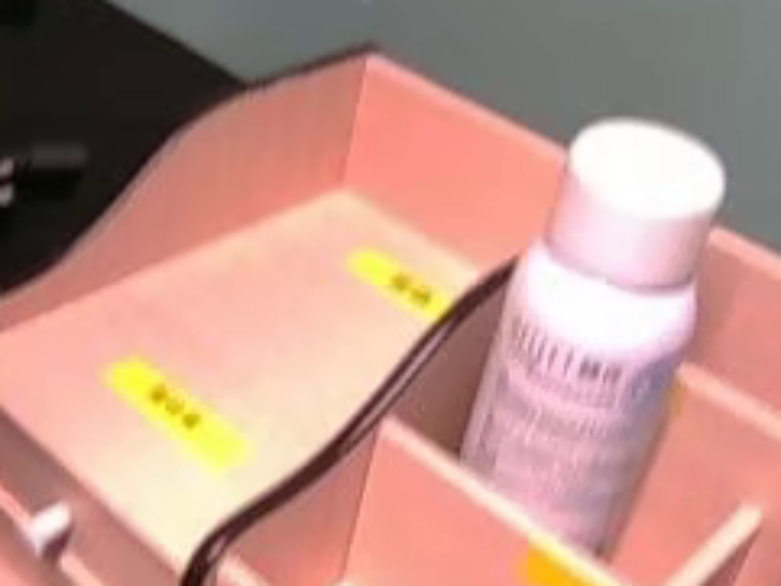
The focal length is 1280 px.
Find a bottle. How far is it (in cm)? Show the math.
Position in the image: (601, 305)
Opposite edges: (529, 511), (666, 127)
Size in pixels = sqrt((666 - 529)^2 + (511 - 127)^2) = 408 px
Real size: about 10.2 cm
Depth = focal length * real size / size in pixels = 1280 * 10.2 / 408 = 32.0 cm
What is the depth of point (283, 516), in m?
0.324
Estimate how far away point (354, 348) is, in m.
0.402
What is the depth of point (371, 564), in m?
0.356
